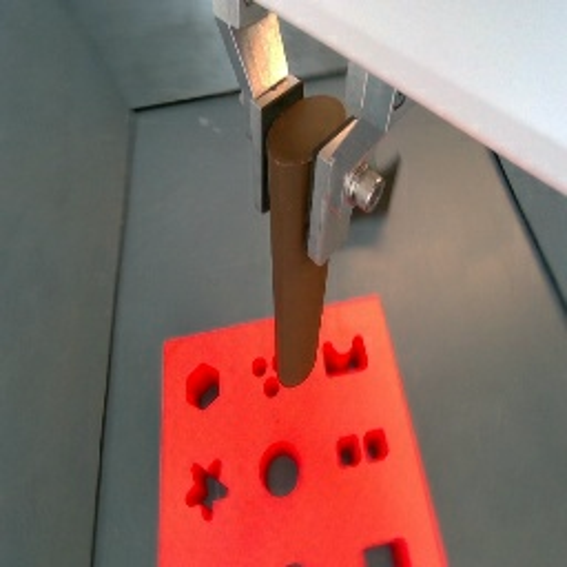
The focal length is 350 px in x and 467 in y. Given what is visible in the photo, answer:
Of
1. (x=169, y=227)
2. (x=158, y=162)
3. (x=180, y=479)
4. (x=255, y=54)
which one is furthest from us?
(x=158, y=162)

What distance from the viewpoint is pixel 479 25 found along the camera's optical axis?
0.06 metres

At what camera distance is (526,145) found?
0.06m

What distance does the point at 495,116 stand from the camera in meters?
0.07

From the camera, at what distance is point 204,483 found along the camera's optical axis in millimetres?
334

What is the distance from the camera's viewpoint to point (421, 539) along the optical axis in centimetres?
28.0

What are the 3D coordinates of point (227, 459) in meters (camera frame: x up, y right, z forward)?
(-0.118, -0.045, 0.313)

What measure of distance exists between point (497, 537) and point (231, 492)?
0.25 meters

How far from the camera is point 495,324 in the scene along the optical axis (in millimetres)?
398

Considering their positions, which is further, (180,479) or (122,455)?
(122,455)

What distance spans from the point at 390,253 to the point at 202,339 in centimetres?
24.9

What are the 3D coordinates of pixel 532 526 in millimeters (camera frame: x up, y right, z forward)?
(-168, 238, 320)

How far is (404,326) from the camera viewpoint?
404 mm

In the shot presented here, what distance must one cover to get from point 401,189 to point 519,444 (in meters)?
0.27

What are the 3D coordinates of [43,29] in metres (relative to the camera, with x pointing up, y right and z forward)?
(0.269, -0.328, 0.482)

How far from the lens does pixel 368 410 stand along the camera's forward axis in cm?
32.2

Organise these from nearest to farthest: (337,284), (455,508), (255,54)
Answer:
(255,54) → (455,508) → (337,284)

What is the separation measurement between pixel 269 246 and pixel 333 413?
7.79 inches

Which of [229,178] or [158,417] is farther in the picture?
[229,178]

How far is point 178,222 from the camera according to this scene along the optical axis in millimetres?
486

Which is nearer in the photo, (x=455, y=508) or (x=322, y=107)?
(x=322, y=107)

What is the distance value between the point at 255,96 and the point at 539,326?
0.42 metres

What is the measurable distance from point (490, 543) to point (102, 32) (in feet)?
2.34
